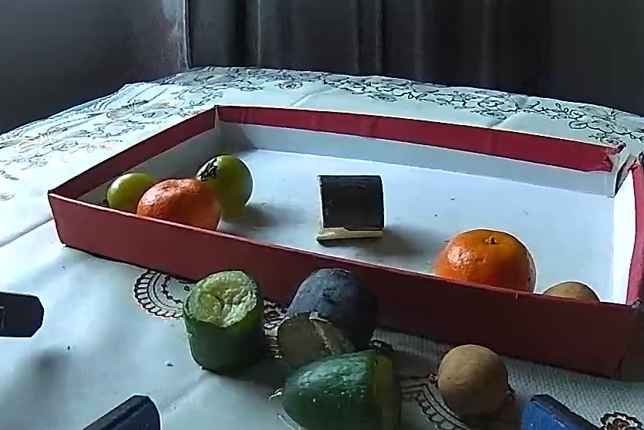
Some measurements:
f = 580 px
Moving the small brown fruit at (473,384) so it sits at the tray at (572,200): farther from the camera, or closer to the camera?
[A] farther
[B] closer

A

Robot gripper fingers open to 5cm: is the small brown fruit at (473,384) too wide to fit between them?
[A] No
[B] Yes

A

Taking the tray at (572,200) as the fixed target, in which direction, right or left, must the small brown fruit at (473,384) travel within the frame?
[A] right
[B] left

A

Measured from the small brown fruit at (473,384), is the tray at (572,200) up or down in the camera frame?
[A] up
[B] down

A

